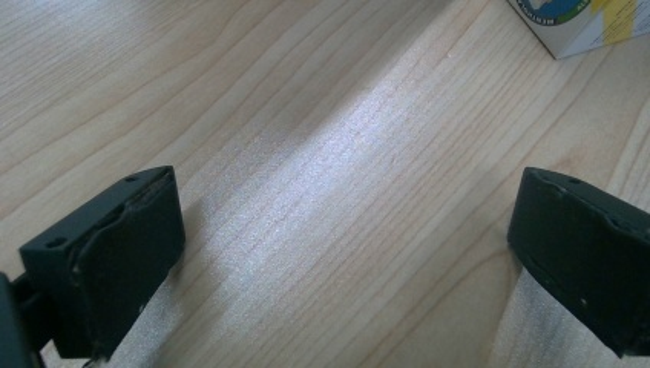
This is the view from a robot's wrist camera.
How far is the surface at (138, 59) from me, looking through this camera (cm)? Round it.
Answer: 12 cm
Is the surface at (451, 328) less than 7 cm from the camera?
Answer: no
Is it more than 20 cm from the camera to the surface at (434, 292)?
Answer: no
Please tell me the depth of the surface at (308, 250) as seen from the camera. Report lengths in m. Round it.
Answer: 0.10 m
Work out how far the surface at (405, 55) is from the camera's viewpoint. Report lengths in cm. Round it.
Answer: 13 cm
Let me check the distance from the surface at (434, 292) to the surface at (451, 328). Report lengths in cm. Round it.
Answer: 1 cm
